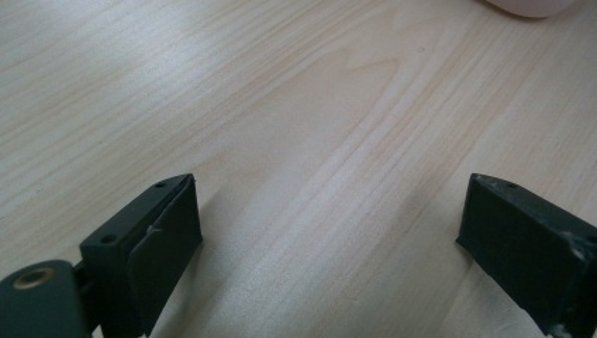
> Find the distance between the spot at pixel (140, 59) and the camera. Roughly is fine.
Around 14 centimetres
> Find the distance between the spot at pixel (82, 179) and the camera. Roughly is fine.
Around 11 centimetres
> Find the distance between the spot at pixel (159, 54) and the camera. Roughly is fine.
Around 14 centimetres
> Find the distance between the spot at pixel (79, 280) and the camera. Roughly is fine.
Around 6 centimetres
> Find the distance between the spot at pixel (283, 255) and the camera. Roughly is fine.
Around 10 centimetres
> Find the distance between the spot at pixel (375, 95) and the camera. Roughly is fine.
Around 13 centimetres
